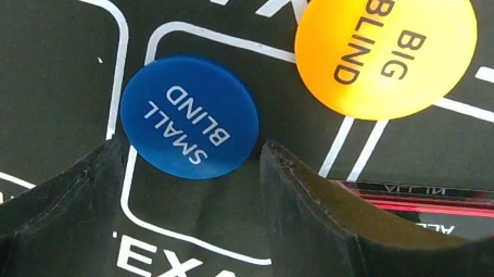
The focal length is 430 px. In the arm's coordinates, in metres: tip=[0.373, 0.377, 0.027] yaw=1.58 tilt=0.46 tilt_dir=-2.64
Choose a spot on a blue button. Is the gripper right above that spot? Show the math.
Blue button: at (189, 115)
Where the gripper would land: (191, 145)
Offset right in the picture ≈ -0.001 m
Offset up in the picture ≈ 0.011 m
Picture right, in the arm's axes = (cos(yaw), sin(yaw)) = (cos(1.58), sin(1.58)) = (-0.009, 1.000)
Picture up, in the arm's axes = (-sin(yaw), cos(yaw)) = (-1.000, -0.009)
Move = offset right × picture right + offset up × picture up = -0.001 × (-0.009, 1.000) + 0.011 × (-1.000, -0.009) = (-0.011, -0.001) m
Goal = tip + move = (0.373, 0.377) + (-0.011, -0.001) = (0.362, 0.376) m
Distance to move = √((-0.011)² + (-0.001)²) = 0.011 m
Lined up (within 0.02 m)? 0.011 < 0.02, so yes
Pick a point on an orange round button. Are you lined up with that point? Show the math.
Orange round button: at (387, 34)
Where the gripper would land: (191, 145)
Offset right in the picture ≈ 0.057 m
Offset up in the picture ≈ 0.044 m
Picture right, in the arm's axes = (cos(yaw), sin(yaw)) = (cos(1.58), sin(1.58)) = (-0.009, 1.000)
Picture up, in the arm's axes = (-sin(yaw), cos(yaw)) = (-1.000, -0.009)
Move = offset right × picture right + offset up × picture up = 0.057 × (-0.009, 1.000) + 0.044 × (-1.000, -0.009) = (-0.045, 0.057) m
Goal = tip + move = (0.373, 0.377) + (-0.045, 0.057) = (0.328, 0.434) m
Distance to move = √((-0.045)² + 0.057²) = 0.073 m
Lined up (within 0.02 m)? 0.073 ≥ 0.02, so no
